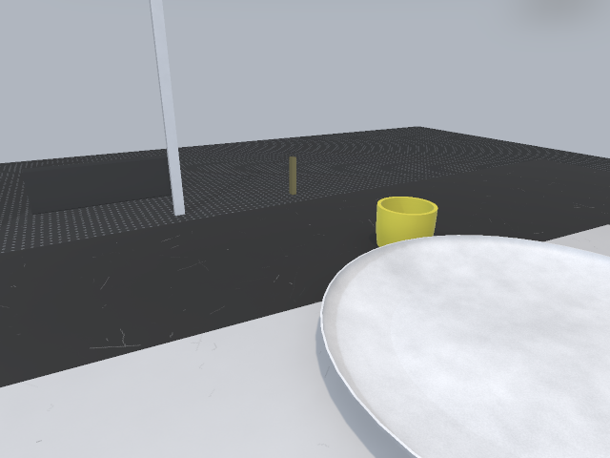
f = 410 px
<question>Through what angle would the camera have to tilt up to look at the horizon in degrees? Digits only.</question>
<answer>22</answer>
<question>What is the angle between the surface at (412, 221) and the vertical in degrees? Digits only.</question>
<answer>0</answer>
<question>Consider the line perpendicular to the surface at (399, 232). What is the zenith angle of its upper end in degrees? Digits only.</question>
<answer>88</answer>
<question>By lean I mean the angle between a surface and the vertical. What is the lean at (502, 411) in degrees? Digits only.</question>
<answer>90</answer>
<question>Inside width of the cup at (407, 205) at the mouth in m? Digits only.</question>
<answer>0.050</answer>
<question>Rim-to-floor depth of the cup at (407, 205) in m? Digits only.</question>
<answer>0.032</answer>
